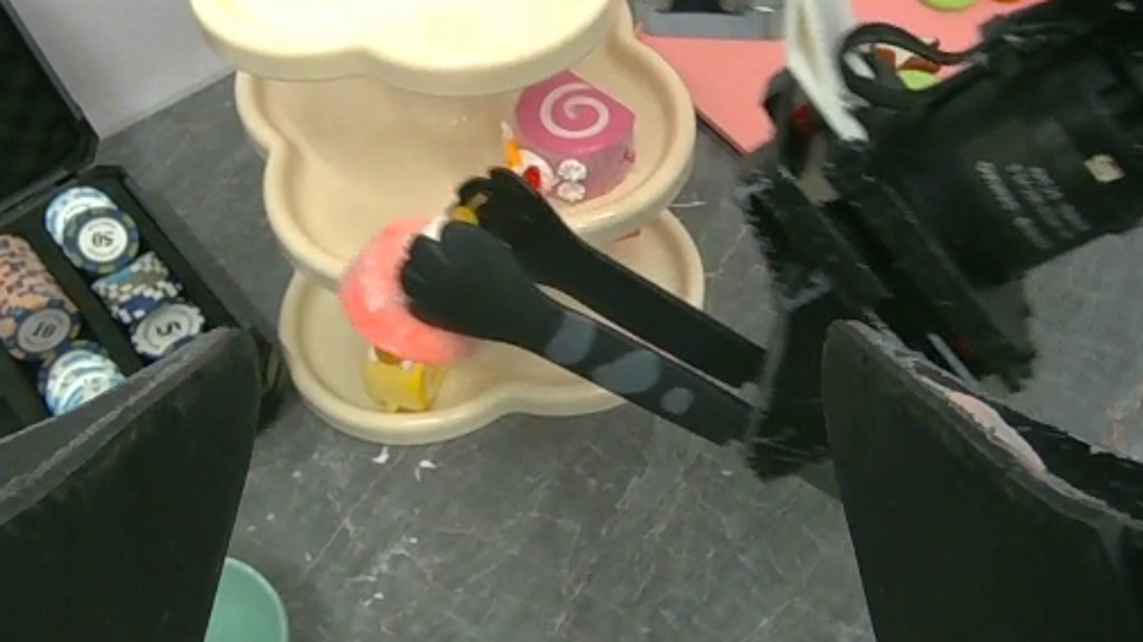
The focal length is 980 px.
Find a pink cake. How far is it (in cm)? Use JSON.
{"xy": [570, 128], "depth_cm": 45.6}
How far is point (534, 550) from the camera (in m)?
0.49
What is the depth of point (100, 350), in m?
0.53
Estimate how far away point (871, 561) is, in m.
0.13
